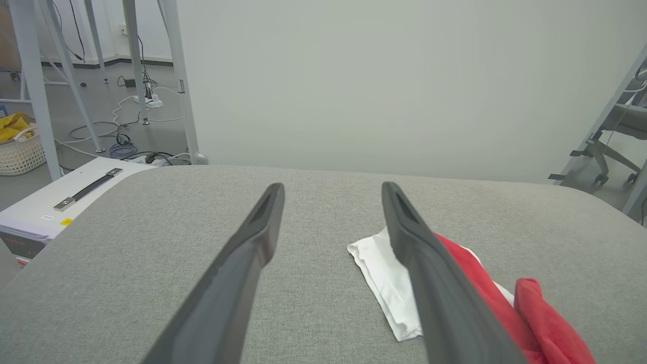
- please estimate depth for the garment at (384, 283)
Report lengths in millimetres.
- 285 millimetres
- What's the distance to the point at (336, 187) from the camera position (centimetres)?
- 45.0 centimetres
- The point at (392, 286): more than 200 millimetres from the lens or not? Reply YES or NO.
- YES
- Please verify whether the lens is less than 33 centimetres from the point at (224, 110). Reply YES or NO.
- NO
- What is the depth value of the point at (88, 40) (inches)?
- 79.0 inches
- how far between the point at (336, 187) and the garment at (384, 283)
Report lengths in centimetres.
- 19.9 centimetres
